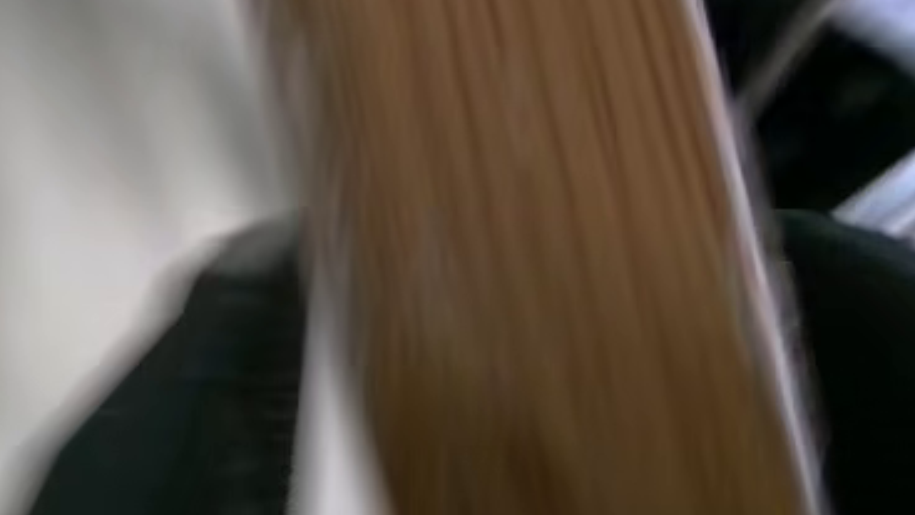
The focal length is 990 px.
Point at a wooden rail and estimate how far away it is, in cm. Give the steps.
Location: (508, 192)
Edge pixels: (309, 218), (723, 104)
Size in pixels = √((723 - 309)² + (218 - 104)²) = 429 px
Physical size ≈ 3.0 cm
Depth = focal length · physical size / size in pixels = 990 · 3.0 / 429 = 6.9 cm
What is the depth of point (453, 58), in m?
0.067
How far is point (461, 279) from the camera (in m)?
0.066
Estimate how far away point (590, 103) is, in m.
0.065
